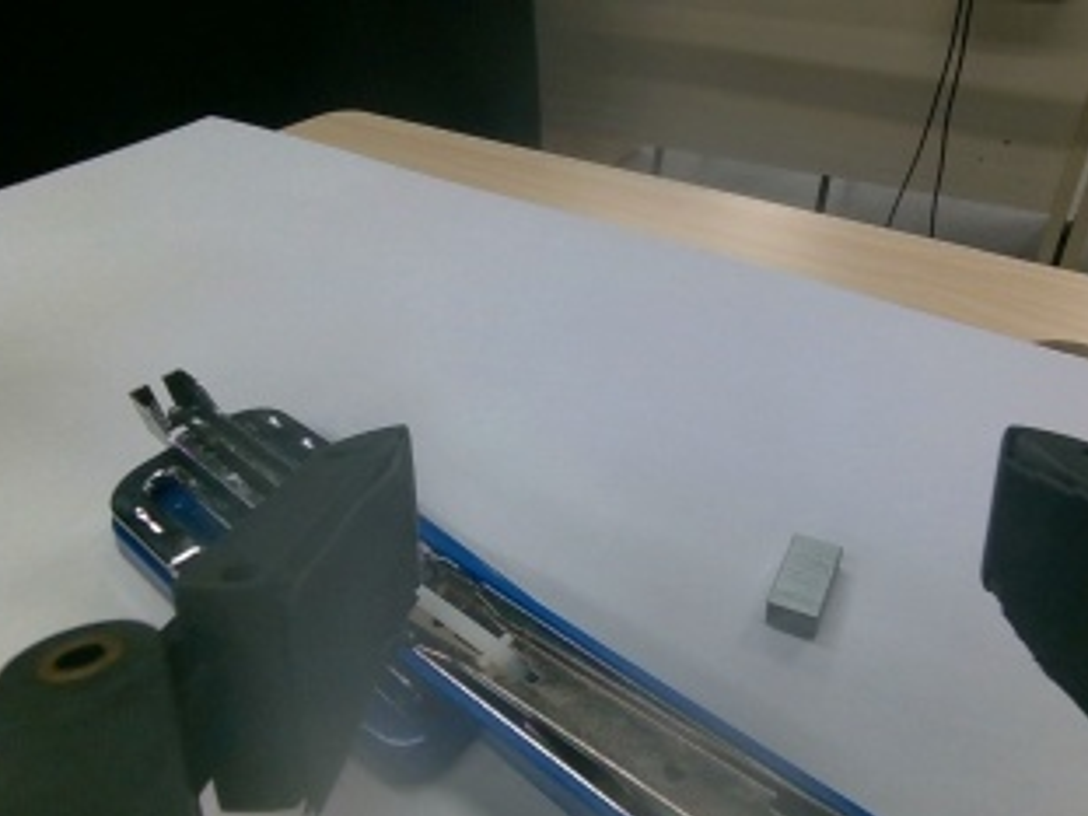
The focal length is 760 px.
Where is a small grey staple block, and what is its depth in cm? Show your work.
Position in the image: (802, 583)
Endpoints: (785, 632), (815, 542)
Size in the image = sqrt((815 - 785)^2 + (632 - 542)^2) = 95 px
Physical size ≈ 2.5 cm
Depth = focal length * physical size / size in the image = 760 * 2.5 / 95 = 20.0 cm
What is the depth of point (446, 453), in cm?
24.0
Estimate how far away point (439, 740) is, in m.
0.161
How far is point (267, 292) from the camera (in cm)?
32.7
